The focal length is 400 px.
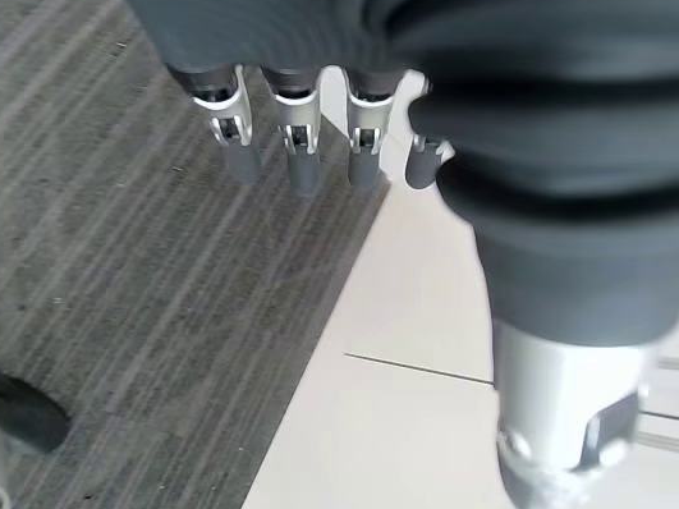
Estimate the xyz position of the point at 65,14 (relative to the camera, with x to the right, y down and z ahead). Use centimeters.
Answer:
(-40.4, -35.5, 61.2)

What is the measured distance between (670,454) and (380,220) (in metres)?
0.645

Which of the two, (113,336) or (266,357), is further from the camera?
(266,357)

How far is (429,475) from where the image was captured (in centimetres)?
42.3

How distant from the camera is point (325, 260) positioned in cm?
79.1

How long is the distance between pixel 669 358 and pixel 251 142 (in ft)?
1.150

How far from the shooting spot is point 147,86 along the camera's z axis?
0.661m

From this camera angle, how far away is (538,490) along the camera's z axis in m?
0.065

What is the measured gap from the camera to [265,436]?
0.687m

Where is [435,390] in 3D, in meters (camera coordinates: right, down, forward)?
(0.120, 0.171, 0.483)

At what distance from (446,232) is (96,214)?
54.0 cm

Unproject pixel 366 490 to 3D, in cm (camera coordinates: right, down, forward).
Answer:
(3.3, 29.5, 47.9)

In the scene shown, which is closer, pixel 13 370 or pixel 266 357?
pixel 13 370

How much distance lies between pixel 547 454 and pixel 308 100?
4.69 inches

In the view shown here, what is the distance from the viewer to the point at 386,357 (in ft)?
1.935

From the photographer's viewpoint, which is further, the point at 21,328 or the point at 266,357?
the point at 266,357

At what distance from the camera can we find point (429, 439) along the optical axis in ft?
1.474

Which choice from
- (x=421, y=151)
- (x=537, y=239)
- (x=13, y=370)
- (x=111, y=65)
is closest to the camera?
(x=537, y=239)

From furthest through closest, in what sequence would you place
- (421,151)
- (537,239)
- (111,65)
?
(111,65) → (421,151) → (537,239)

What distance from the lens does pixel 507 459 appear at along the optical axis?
0.069 meters

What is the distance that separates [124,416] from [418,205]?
606mm

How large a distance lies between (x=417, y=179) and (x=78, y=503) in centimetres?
66.6

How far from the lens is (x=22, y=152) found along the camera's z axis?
1.856ft
